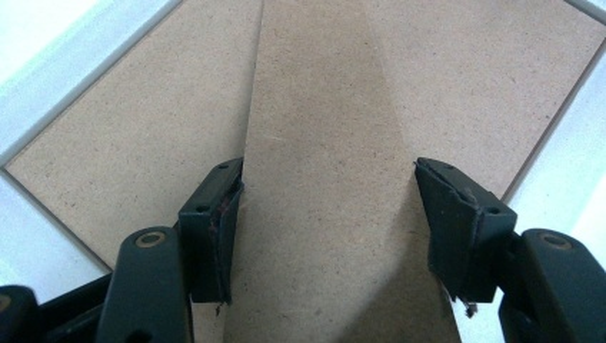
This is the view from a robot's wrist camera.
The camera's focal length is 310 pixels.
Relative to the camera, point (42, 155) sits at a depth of 5.0 inches.
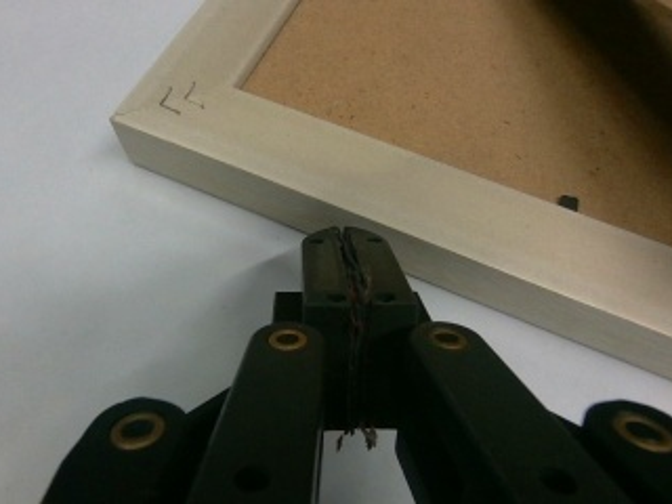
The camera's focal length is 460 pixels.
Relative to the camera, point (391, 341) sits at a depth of 3.1 inches.
